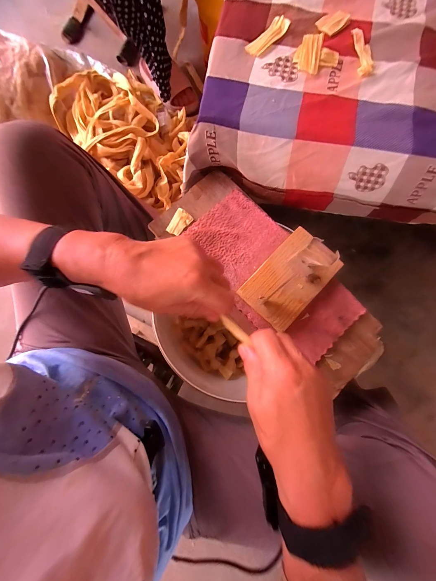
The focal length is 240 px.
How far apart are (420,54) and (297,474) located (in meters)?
0.56

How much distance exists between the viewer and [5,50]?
1.947 feet

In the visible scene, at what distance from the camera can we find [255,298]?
0.35 m

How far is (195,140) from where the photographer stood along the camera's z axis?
1.147ft

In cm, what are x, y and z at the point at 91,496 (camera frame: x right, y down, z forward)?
(-9.7, 15.9, 18.5)

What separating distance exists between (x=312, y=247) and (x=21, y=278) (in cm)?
31.1

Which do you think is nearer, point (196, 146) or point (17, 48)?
point (196, 146)

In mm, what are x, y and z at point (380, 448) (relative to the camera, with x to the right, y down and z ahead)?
(200, 195, 291)

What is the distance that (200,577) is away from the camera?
60.9 cm

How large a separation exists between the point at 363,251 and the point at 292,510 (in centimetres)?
71.8

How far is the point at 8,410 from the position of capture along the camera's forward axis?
0.629ft

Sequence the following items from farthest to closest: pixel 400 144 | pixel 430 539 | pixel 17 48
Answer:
1. pixel 17 48
2. pixel 400 144
3. pixel 430 539

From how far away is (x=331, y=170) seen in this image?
346mm

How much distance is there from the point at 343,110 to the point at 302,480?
1.403 feet

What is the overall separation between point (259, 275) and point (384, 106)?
0.29m

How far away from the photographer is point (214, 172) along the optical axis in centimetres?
41.0

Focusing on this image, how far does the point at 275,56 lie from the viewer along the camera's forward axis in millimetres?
339

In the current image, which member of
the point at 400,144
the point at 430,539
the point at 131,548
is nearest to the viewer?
the point at 131,548

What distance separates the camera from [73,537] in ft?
0.53

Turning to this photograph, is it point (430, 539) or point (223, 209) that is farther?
point (223, 209)

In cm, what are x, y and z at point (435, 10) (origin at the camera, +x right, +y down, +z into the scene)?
(33.3, -42.8, 35.5)

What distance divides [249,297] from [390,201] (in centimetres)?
27.3

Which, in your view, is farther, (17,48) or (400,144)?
(17,48)
